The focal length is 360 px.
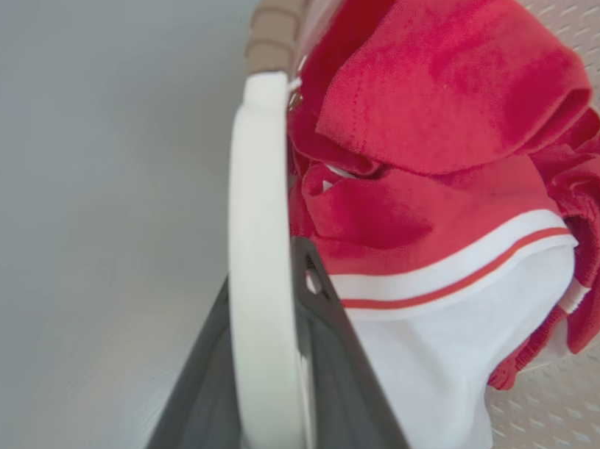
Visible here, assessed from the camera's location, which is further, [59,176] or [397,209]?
[59,176]

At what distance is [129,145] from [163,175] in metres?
0.028

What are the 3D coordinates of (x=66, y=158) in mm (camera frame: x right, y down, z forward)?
(-147, -42, 213)

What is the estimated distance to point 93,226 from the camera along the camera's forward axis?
0.216 meters

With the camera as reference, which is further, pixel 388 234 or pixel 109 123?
pixel 109 123

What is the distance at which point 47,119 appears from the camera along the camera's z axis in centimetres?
21.1

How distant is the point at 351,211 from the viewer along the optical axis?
0.433 ft

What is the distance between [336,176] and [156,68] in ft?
0.538

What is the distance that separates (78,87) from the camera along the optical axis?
21.6 centimetres

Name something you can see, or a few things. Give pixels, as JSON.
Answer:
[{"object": "handle", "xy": [256, 197]}]

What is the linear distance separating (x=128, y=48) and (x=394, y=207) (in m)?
0.206

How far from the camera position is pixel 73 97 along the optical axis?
21.5 cm

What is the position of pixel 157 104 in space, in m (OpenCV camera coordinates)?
(-0.093, -0.078, 0.225)

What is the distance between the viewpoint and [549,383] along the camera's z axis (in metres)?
0.215

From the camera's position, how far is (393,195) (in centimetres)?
12.4

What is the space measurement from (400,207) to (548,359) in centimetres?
17.2

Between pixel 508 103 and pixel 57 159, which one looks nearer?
pixel 508 103

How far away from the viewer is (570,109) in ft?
0.406
